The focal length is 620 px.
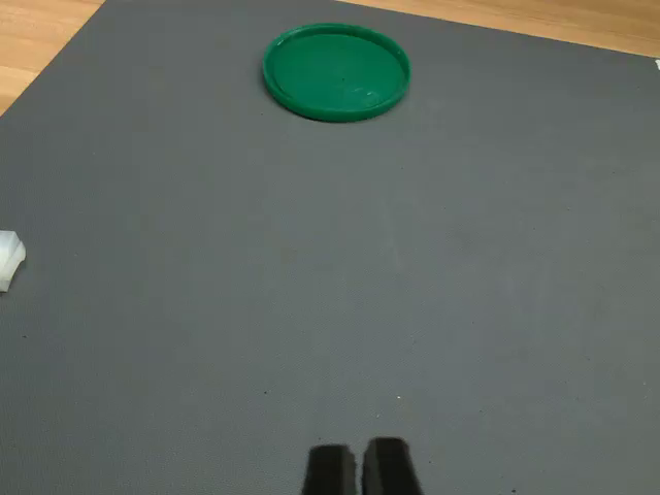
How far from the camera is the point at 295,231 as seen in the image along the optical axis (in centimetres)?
29.9

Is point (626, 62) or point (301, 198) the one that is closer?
point (301, 198)

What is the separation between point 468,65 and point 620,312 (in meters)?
0.184

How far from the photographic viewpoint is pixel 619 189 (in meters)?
0.332

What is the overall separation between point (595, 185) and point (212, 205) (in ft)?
0.655

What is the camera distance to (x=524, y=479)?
9.18 inches

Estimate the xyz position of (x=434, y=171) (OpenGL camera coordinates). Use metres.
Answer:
(0.055, 0.041, -0.332)

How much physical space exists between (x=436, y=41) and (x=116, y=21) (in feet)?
0.660

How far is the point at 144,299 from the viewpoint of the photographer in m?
0.268

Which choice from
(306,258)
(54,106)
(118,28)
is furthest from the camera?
(118,28)

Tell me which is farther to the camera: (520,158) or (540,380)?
(520,158)

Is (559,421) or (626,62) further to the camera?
(626,62)

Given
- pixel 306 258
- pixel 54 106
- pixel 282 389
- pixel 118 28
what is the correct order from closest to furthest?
pixel 282 389 < pixel 306 258 < pixel 54 106 < pixel 118 28

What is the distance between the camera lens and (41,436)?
0.751ft

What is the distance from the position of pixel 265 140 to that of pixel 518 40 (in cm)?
19.0

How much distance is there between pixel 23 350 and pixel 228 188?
11.8cm

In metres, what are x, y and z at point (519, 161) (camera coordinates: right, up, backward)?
(0.102, 0.047, -0.341)

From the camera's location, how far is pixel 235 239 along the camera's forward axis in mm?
293

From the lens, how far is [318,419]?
0.241 meters

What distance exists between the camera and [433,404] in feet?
0.817

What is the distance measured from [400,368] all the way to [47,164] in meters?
0.199

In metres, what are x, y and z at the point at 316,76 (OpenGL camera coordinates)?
(-0.009, 0.100, -0.366)

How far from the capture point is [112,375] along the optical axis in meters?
0.246
